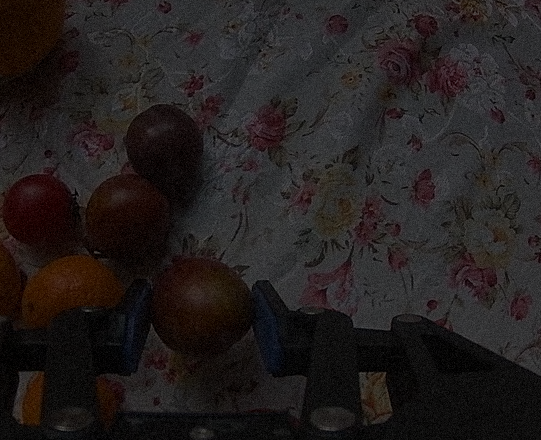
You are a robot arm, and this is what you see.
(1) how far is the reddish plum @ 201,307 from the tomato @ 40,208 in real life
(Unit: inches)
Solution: 3.9 inches.
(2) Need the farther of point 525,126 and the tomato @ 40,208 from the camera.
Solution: Point 525,126.
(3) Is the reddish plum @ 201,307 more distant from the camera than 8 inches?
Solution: No.
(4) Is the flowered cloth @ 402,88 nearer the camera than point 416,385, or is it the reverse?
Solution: Point 416,385.
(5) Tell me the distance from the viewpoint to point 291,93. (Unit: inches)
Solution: 8.4 inches.
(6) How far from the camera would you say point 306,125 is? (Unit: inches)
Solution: 8.3 inches.
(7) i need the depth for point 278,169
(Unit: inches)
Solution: 8.0 inches.
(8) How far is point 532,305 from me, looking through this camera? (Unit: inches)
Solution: 7.5 inches.
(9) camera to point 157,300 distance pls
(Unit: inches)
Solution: 4.9 inches.
